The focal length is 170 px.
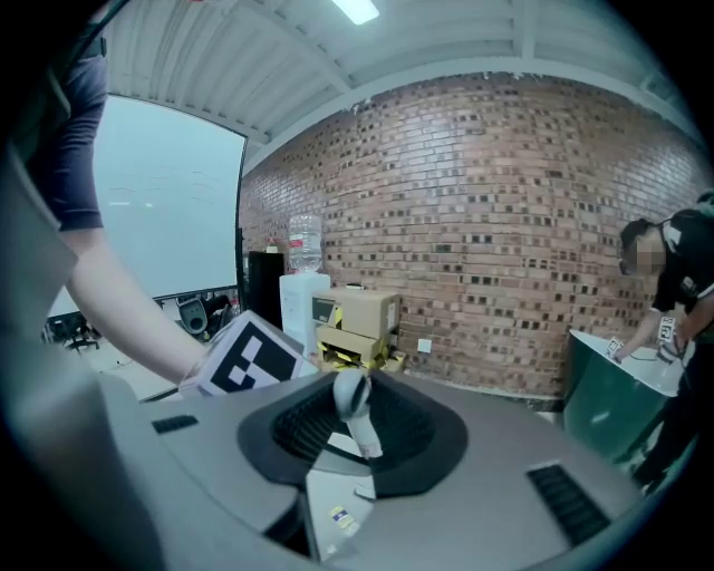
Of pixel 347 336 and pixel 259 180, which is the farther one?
pixel 259 180

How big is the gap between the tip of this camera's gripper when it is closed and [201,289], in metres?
0.915

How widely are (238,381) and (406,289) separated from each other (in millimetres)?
1132

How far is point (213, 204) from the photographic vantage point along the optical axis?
0.646 m

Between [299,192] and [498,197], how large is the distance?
1.723 meters

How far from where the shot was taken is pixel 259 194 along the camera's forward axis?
204.5cm

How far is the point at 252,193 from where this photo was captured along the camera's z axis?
2.161 m

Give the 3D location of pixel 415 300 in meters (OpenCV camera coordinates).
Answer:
(0.406, 0.122, 1.106)

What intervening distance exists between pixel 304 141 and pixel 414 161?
1.339 meters

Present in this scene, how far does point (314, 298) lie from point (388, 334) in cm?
56.3

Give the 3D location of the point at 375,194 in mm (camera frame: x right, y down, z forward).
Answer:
(144, -663, 1171)

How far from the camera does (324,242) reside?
58.37 inches

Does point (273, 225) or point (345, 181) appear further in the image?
point (273, 225)

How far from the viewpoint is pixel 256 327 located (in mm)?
117

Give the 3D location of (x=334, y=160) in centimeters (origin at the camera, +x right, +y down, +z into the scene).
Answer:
(-20.1, -112.0, 132.4)

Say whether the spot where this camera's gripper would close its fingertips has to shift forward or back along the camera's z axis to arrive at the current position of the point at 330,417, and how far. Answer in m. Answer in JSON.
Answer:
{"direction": "back", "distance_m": 0.023}

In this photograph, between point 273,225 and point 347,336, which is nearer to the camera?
point 347,336

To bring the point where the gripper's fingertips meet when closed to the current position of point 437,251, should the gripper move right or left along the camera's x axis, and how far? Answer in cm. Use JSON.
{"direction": "right", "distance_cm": 52.6}

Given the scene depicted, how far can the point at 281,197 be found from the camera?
176.9 centimetres

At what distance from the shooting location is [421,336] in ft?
3.635

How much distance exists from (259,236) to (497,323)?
2.700 m

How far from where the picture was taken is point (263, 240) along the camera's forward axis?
2.040m

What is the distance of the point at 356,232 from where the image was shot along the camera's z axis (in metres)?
1.293

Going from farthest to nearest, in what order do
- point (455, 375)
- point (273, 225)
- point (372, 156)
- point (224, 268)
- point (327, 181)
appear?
point (273, 225), point (327, 181), point (372, 156), point (455, 375), point (224, 268)

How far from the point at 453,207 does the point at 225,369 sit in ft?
3.912

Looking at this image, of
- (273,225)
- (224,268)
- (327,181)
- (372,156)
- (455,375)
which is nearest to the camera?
(224,268)

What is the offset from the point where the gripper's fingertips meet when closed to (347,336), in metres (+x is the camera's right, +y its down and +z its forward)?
(-0.044, 0.264, 0.857)
